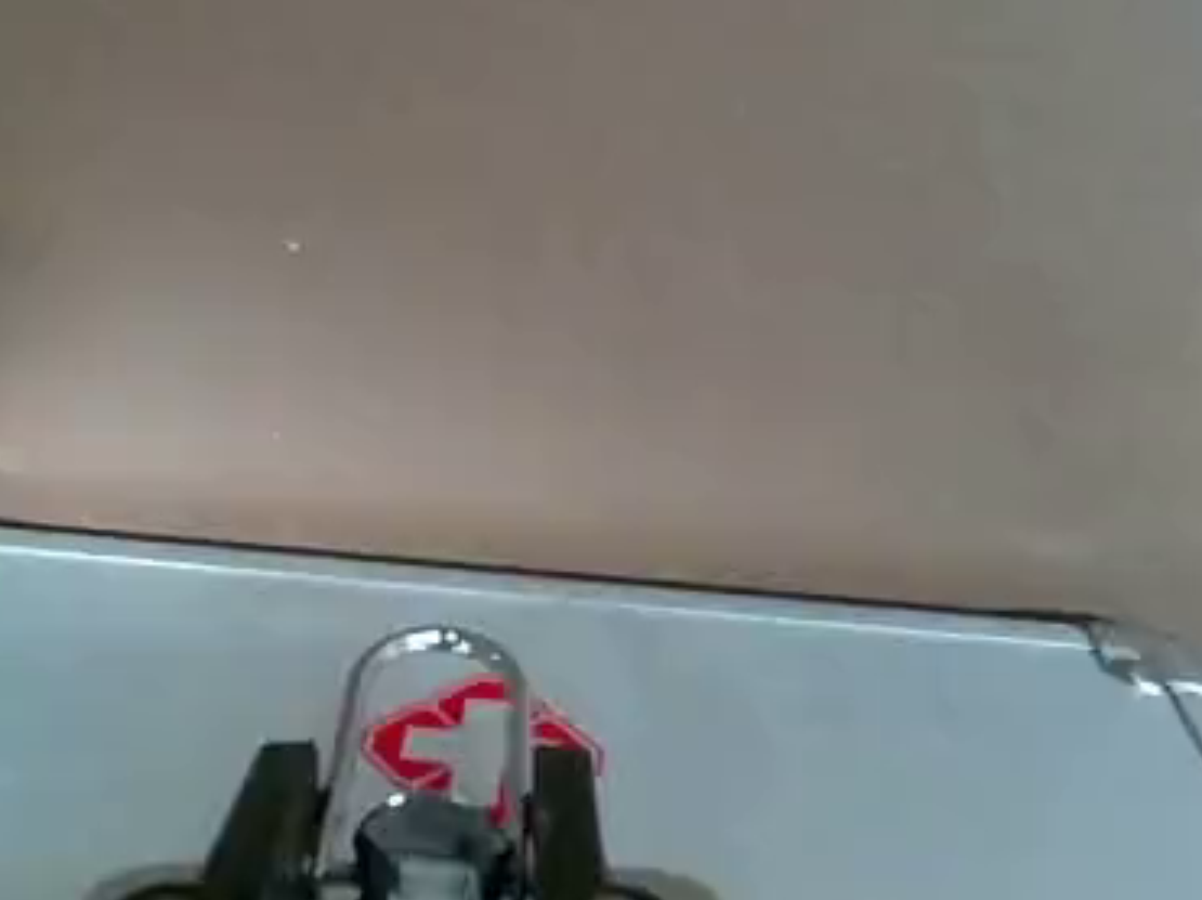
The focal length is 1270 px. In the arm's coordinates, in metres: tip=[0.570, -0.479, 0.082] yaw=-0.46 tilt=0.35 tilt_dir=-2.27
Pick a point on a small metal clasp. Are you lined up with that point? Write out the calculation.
Small metal clasp: pixel (423, 693)
Spot straight below the gripper: (434, 786)
Error right in the image ≈ -0.005 m
Error up in the image ≈ -0.007 m (as if seen from straight overhead; perspective puts the point's pixel above the landing spot)
Image right, in the arm's axes = (cos(yaw), sin(yaw)) = (cos(-0.46), sin(-0.46)) = (0.896, -0.444)
Image up, in the arm's axes = (-sin(yaw), cos(yaw)) = (0.444, 0.896)
Move = error right · image right + error up · image up = -0.005 · (0.896, -0.444) + (-0.007) · (0.444, 0.896) = (-0.008, -0.004) m
Target = tip + move = (0.570, -0.479) + (-0.008, -0.004) = (0.562, -0.483) m
Length of the move = √((-0.008)² + (-0.004)²) = 0.009 m
Lined up (within 0.02 m)? 0.009 < 0.02, so yes
